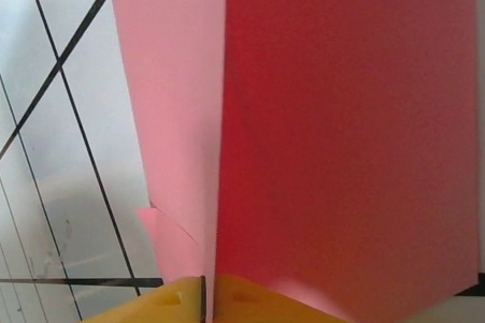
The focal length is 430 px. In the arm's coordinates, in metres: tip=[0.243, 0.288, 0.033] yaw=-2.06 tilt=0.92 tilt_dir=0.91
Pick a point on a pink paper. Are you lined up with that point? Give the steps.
Pink paper: pixel (178, 39)
Going straight down, the gripper lands at: (274, 263)
Offset right in the image ≈ -0.036 m
Offset up in the image ≈ 0.052 m
Image right, in the arm's axes = (cos(yaw), sin(yaw)) = (cos(-2.06), sin(-2.06)) = (-0.470, -0.883)
Image up, in the arm's axes = (-sin(yaw), cos(yaw)) = (0.883, -0.470)
Move = offset right * image right + offset up * image up = -0.036 * (-0.470, -0.883) + 0.052 * (0.883, -0.470) = (0.063, 0.007) m
Target = tip + move = (0.243, 0.288) + (0.063, 0.007) = (0.306, 0.295) m
Length of the move = sqrt(0.063^2 + 0.007^2) = 0.063 m
Lined up (within 0.02 m)? 0.063 >= 0.02, so no
